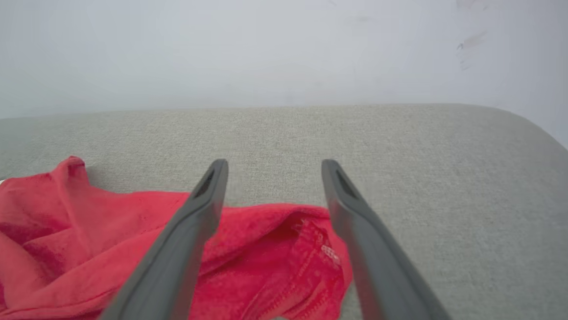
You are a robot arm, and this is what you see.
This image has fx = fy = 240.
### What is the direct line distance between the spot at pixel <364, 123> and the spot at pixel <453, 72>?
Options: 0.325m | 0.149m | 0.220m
0.325m

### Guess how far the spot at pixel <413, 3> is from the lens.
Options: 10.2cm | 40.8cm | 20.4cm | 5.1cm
40.8cm

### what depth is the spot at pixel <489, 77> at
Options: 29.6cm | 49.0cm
49.0cm

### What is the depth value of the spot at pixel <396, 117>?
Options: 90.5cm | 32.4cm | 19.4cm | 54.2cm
32.4cm

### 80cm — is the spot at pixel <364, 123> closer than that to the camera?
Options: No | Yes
Yes

